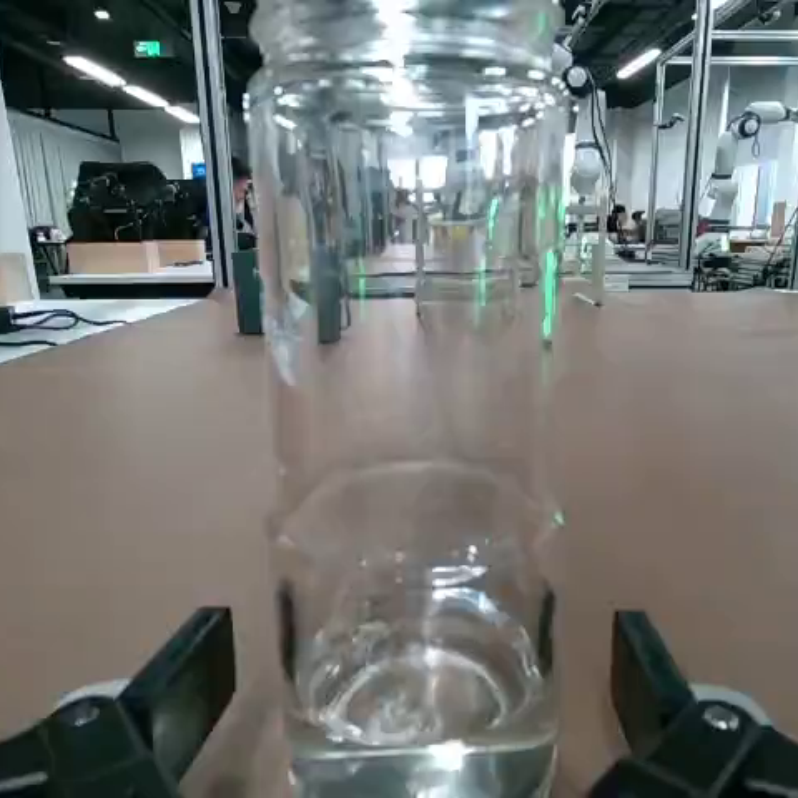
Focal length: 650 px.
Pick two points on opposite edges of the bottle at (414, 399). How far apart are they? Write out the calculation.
Physical span ≈ 5.1 cm
Endpoints: (271, 399), (542, 399)
Span in the image = 542 − 271 = 271 px
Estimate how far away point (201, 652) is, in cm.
12.4
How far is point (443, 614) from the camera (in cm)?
12.3
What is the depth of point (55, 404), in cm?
48.0
